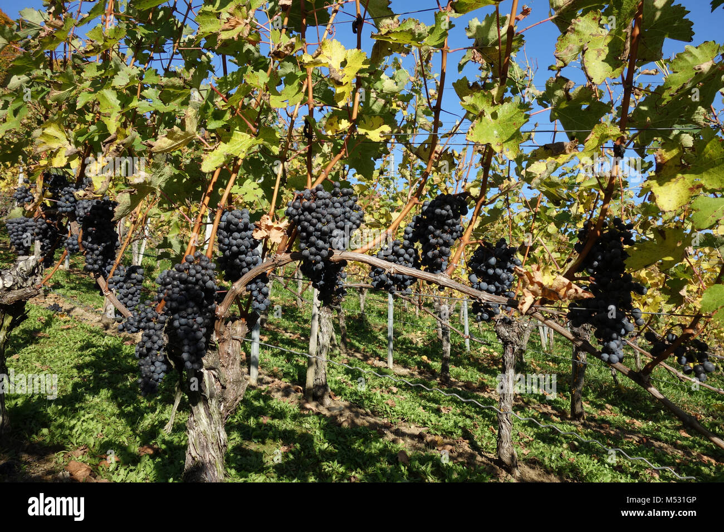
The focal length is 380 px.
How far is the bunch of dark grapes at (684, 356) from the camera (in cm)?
196.5
